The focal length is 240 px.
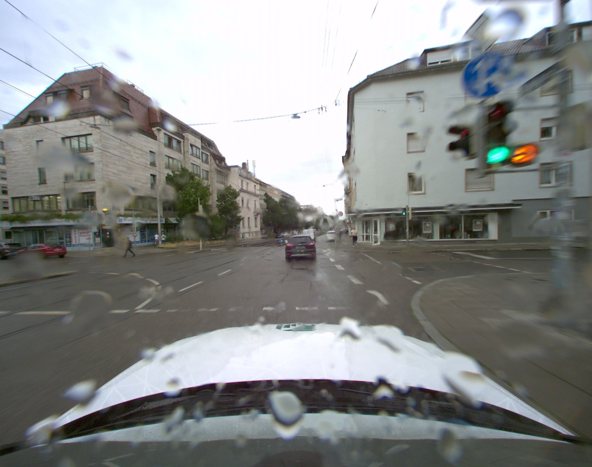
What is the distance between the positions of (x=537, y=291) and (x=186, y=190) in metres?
33.6

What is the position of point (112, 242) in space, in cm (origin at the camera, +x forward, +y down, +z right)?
(2812, 101, -2154)

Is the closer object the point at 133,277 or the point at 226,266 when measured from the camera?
the point at 133,277

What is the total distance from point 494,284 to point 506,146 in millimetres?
4335

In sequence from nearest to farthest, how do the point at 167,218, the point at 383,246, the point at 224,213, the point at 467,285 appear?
the point at 467,285, the point at 383,246, the point at 167,218, the point at 224,213

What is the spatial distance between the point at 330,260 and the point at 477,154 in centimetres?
1016

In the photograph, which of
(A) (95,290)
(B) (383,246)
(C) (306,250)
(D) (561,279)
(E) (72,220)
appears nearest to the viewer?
(D) (561,279)

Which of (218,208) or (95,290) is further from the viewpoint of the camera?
(218,208)

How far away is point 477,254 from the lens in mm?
14496

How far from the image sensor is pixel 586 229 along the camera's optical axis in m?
3.26

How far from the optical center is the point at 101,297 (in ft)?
20.5

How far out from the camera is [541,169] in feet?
11.5

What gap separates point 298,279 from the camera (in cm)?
819

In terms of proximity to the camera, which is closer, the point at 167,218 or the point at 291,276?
the point at 291,276

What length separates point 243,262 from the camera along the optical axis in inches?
544

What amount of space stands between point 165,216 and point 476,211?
37045mm

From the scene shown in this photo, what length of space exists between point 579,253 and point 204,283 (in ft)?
27.3

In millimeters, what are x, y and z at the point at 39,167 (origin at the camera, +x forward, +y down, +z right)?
(27862, -7633, -30070)

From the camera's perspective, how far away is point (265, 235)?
3136 inches

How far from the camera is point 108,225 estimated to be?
28.0 meters

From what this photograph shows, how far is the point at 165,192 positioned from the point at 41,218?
521 inches

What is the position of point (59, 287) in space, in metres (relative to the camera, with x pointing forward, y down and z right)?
(7.49, 1.65, -7.42)

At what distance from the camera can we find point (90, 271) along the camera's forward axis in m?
10.4
